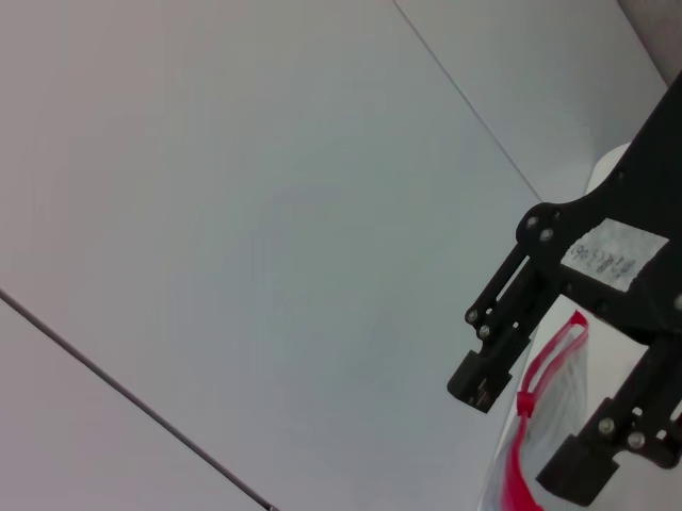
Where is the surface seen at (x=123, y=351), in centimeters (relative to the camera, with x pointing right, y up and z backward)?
(-10.9, -4.9, -33.8)

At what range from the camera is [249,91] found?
0.42 m

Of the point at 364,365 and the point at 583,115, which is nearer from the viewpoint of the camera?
the point at 364,365

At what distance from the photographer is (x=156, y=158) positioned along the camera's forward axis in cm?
36.8

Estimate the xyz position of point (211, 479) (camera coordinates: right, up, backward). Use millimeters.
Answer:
(-67, -121, -356)

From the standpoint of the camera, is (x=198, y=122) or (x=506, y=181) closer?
(x=198, y=122)

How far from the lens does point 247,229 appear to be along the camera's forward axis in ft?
1.31

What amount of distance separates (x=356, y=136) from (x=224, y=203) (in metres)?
0.13

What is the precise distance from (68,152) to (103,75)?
0.166ft

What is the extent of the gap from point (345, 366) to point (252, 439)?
84 mm

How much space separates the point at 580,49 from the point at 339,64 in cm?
37.8

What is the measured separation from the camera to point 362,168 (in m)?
0.47

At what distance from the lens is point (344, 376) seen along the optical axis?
1.407 feet

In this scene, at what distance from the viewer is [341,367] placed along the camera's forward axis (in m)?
0.43

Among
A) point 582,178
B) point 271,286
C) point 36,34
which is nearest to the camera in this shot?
point 36,34

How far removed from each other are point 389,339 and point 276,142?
15.9 cm

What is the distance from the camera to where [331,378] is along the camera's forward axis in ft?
1.38

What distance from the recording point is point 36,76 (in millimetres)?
333

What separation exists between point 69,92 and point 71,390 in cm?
15.4

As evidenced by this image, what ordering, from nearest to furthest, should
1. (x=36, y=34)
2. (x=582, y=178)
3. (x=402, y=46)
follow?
(x=36, y=34) < (x=402, y=46) < (x=582, y=178)

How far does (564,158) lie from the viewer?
665 millimetres

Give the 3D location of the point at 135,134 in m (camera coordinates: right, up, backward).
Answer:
(-0.110, 0.069, -0.362)

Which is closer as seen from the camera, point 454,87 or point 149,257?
point 149,257
